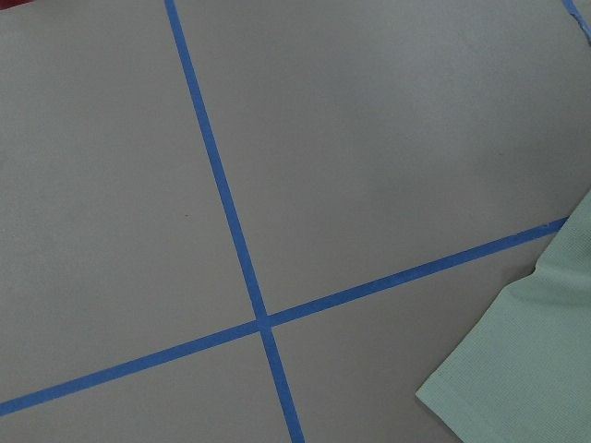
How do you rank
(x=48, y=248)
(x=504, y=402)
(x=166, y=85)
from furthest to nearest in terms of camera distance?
(x=166, y=85), (x=48, y=248), (x=504, y=402)

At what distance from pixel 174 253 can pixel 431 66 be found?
309 mm

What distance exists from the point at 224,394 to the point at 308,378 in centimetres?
7.0

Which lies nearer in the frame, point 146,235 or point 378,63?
point 146,235

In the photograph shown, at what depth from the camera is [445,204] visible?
0.391 metres

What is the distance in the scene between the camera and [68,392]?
0.352m

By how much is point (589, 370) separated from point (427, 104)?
0.271 m

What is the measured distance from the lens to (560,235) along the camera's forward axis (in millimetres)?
379

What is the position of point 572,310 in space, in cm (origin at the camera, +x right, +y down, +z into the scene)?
(23.4, 7.3, 36.1)

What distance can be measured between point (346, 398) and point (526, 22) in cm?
41.5

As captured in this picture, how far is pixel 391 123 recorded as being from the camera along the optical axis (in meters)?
0.415

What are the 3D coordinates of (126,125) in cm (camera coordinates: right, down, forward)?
(-16.4, -9.5, 41.7)

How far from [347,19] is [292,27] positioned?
58mm

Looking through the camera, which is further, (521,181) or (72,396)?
(521,181)

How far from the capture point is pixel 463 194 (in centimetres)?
39.4

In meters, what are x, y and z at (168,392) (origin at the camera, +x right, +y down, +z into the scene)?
(-0.104, 0.138, 0.351)

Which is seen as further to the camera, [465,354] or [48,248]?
[48,248]

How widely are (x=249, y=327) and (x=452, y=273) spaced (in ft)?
0.594

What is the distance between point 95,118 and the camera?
0.420m

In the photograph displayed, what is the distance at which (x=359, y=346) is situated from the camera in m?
0.359

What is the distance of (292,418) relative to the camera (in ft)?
1.132

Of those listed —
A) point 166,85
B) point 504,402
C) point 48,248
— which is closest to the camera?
point 504,402

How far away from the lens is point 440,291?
37.1cm
